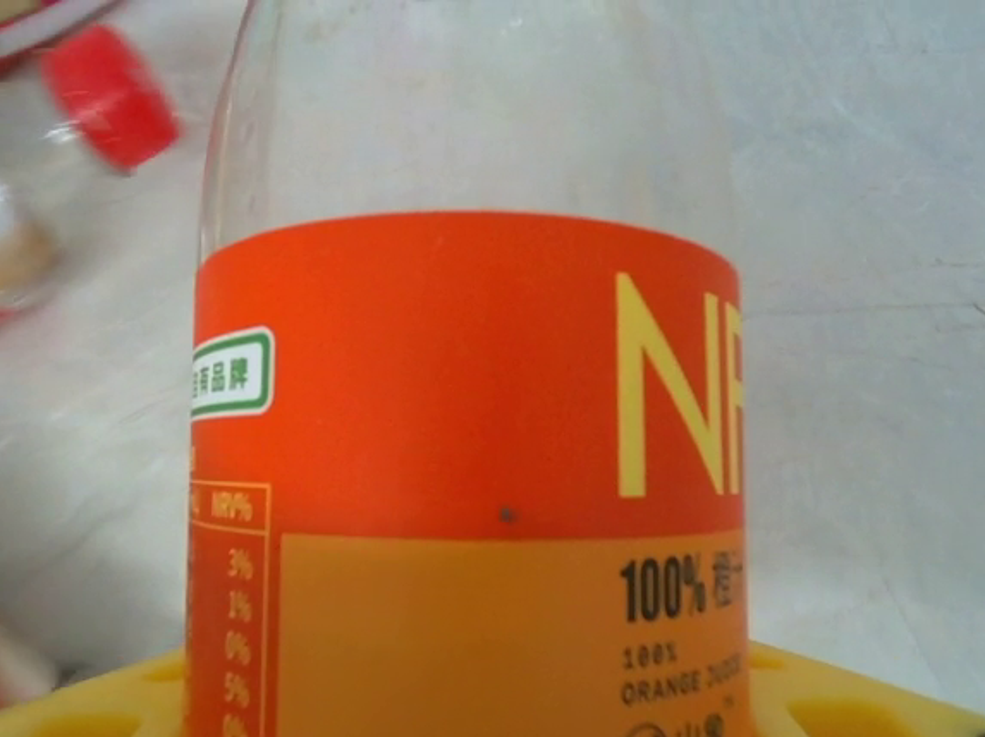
Bucketing x into two bins where bin 0 is the left half, which does the red cap at (100,81) fall in, column 0 or column 1?

column 0

If the red cap at (100,81) and the bottle at (466,610) swapped places, on which side of the bottle at (466,610) would the red cap at (100,81) then be in the image, right or left?

right

Would the bottle at (466,610) take up less of the picture if it were relocated to the red cap at (100,81)'s position?

yes

